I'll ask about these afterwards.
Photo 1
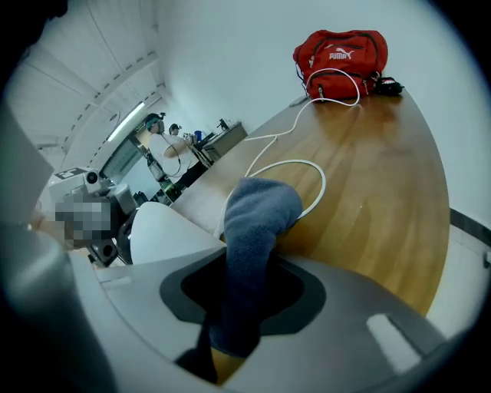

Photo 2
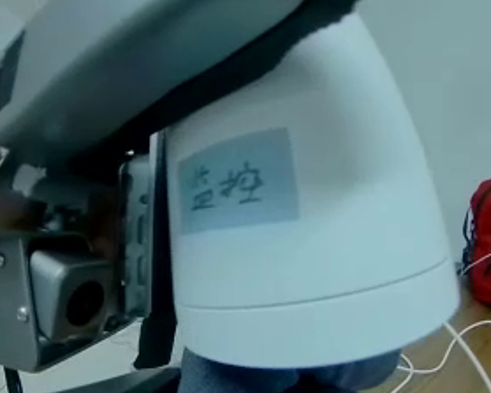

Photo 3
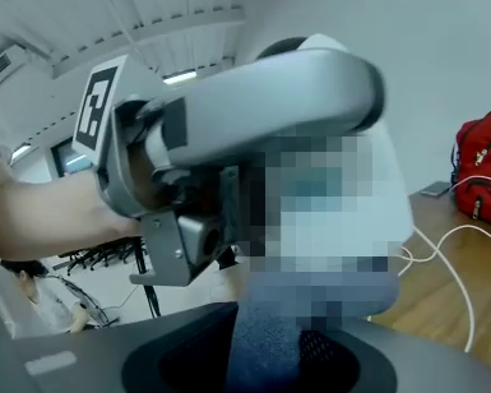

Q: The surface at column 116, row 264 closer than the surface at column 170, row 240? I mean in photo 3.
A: no
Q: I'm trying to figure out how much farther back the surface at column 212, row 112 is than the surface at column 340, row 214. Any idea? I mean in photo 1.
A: From the viewpoint, the surface at column 212, row 112 is farther than the surface at column 340, row 214 by approximately 148.8 cm.
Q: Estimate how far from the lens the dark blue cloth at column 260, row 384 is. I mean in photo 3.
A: The depth of the dark blue cloth at column 260, row 384 is 5.5 cm.
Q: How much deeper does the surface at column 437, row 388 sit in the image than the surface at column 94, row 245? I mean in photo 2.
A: The surface at column 437, row 388 sits deeper in the scene than the surface at column 94, row 245, by 15.3 cm.
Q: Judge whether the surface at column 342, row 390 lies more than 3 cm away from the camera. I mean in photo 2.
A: yes
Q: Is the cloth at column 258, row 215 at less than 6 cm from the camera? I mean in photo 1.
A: no
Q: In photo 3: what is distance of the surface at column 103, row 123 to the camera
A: The surface at column 103, row 123 lies at roughly 11.4 cm from the camera.
